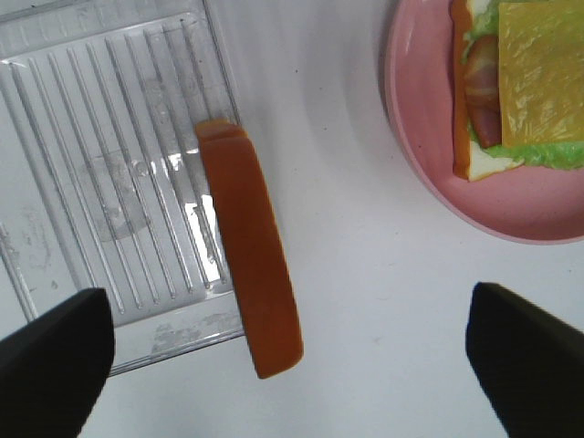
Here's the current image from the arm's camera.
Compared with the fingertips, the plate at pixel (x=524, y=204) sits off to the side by 157 mm right.
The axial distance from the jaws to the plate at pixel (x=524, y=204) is 175 mm.
